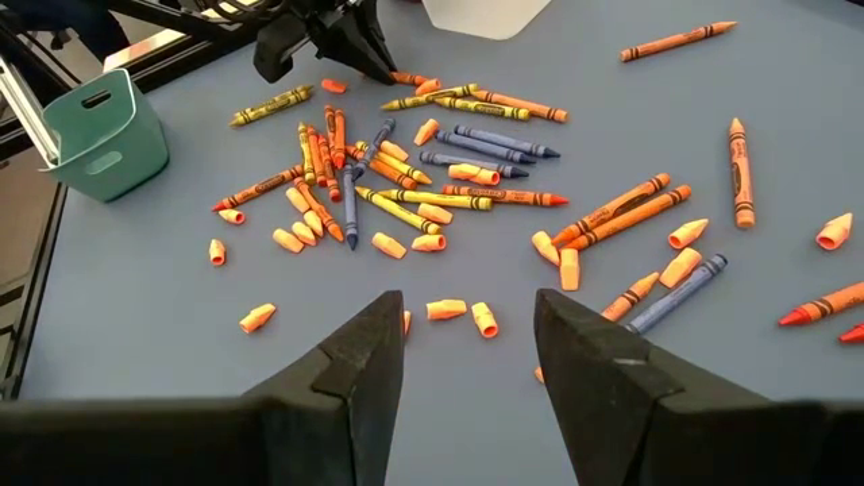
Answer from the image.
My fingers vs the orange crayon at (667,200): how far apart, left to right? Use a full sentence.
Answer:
Seen from the wrist camera, the orange crayon at (667,200) is offset from the fingertips by 14.0 cm right.
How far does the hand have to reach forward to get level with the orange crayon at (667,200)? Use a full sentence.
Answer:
The approach depth from the fingertips to the orange crayon at (667,200) is about 17.3 cm.
